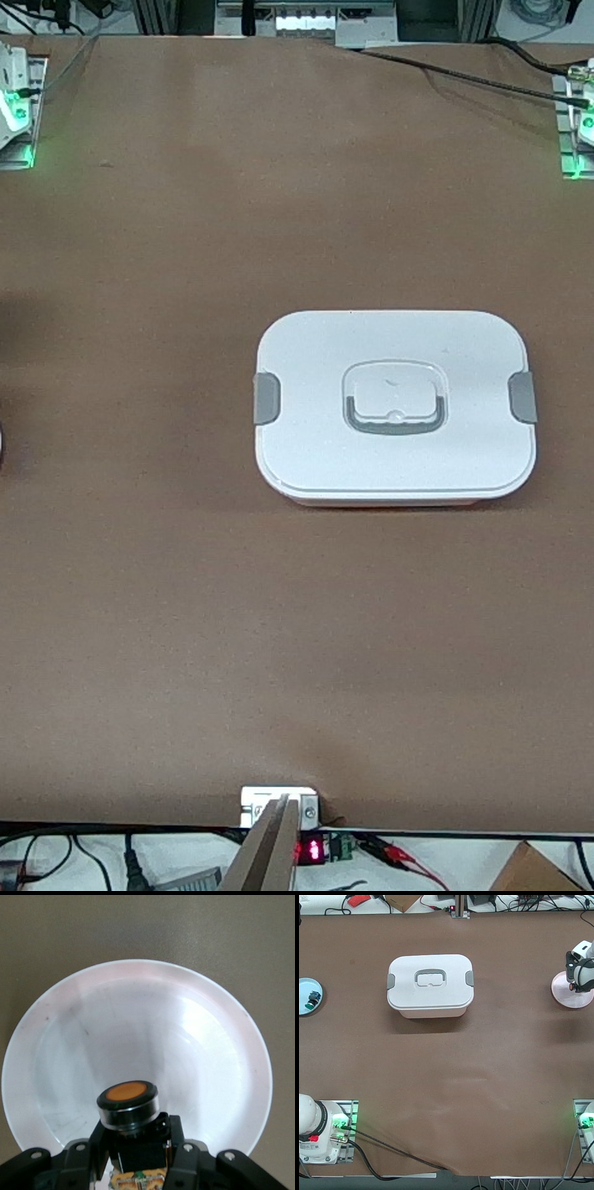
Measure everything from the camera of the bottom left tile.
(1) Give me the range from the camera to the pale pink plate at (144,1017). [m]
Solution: About 0.161 m from the camera.
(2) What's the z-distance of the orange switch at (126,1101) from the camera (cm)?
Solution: Around 12.5 cm.
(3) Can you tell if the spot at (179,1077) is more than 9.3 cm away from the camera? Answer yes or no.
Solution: yes
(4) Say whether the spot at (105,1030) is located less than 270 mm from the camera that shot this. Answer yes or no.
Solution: yes
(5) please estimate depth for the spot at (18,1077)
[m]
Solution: Looks like 0.164 m.
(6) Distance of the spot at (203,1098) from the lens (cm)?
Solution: Approximately 17.4 cm.
